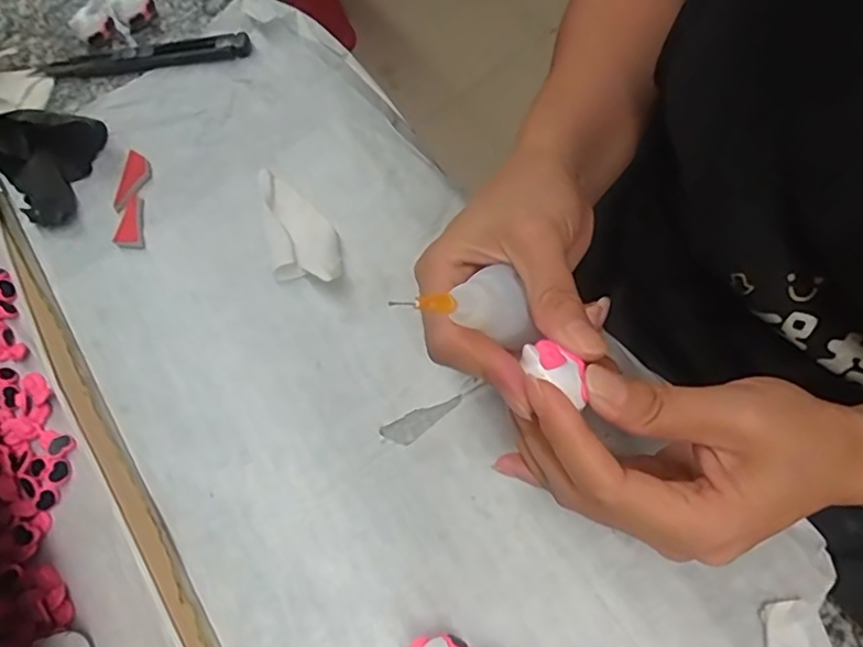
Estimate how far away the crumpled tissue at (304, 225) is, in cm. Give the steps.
Endpoints: (266, 168), (281, 281)
Real size ≈ 6.0 cm
Size in pixels = √((281 - 266)² + (281 - 168)²) = 114 px
Focal length ≈ 620 px
Distance from the camera = focal length · real size / size in pixels = 620 · 6.0 / 114 = 32.6 cm
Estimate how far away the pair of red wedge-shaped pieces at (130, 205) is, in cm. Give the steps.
Endpoints: (136, 150), (126, 247)
Real size ≈ 5.6 cm
Size in pixels = √((136 - 126)² + (247 - 150)²) = 98 px
Distance from the camera = focal length · real size / size in pixels = 620 · 5.6 / 98 = 35.4 cm
